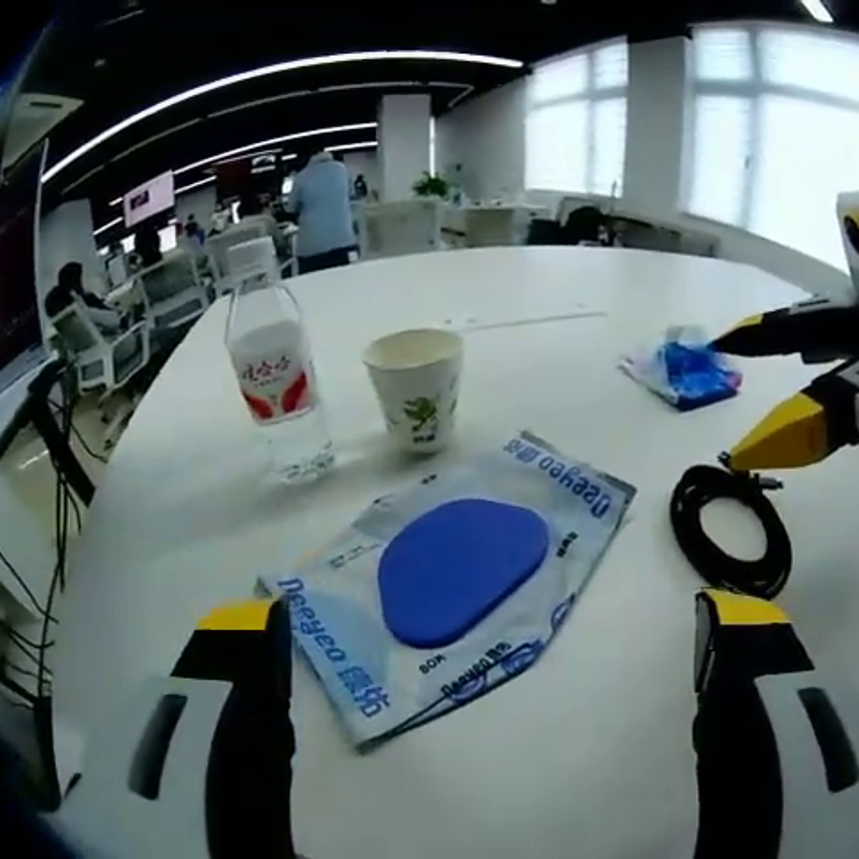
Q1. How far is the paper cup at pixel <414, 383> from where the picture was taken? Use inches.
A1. 9.8 inches

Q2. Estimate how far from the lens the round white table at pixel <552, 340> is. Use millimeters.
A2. 470 millimeters

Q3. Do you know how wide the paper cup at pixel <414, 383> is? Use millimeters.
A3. 59 millimeters

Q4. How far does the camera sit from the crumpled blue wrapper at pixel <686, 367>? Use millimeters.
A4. 379 millimeters

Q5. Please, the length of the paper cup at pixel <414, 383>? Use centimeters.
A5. 9.6 centimeters

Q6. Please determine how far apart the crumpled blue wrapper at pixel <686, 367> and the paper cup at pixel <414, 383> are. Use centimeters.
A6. 30.9 centimeters

